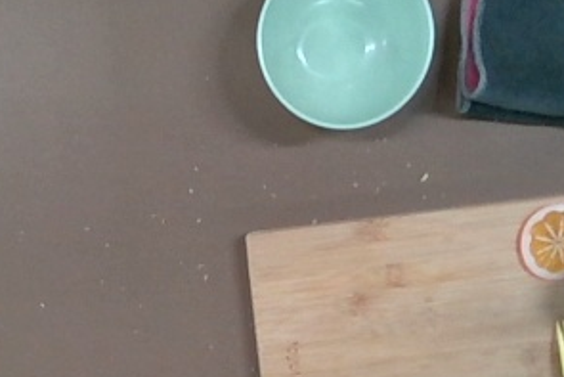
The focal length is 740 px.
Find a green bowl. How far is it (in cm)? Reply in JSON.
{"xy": [347, 16], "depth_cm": 53.1}
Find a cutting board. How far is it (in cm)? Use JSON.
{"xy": [410, 370], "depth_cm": 57.7}
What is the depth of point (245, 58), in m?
0.553
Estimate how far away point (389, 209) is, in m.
0.570
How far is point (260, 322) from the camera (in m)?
0.573
